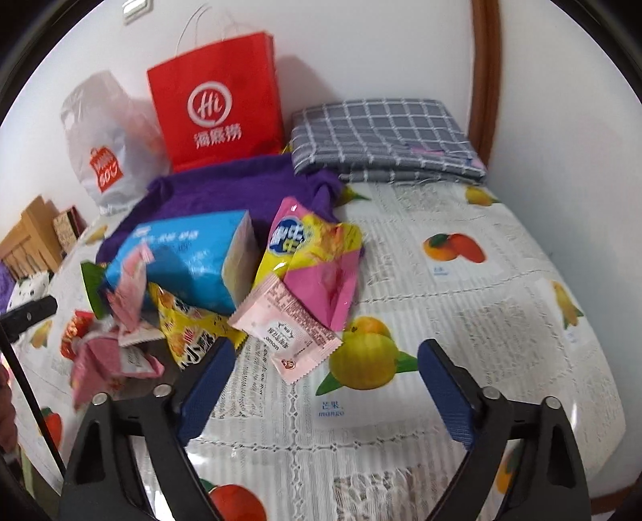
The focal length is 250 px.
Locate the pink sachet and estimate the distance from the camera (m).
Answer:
[287,335], 0.177 m

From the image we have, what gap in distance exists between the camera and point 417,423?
0.140m

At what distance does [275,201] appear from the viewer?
33.7 cm

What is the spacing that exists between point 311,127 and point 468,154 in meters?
0.301

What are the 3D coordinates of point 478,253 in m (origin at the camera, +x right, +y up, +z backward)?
(0.181, 0.024, -0.253)

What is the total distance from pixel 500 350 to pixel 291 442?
0.183 m

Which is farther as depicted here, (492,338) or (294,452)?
(492,338)

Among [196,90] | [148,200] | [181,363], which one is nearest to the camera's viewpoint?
[181,363]

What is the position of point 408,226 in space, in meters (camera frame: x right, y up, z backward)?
(0.102, 0.058, -0.293)

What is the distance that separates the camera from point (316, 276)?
0.191 metres

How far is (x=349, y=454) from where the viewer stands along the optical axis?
0.130m

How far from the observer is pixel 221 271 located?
0.180m

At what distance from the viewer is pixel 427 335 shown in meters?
0.190

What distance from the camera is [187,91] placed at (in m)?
0.291

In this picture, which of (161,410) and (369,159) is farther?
(369,159)

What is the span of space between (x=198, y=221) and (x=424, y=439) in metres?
0.271

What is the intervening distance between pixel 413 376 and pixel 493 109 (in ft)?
2.036

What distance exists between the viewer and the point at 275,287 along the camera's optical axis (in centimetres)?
19.1
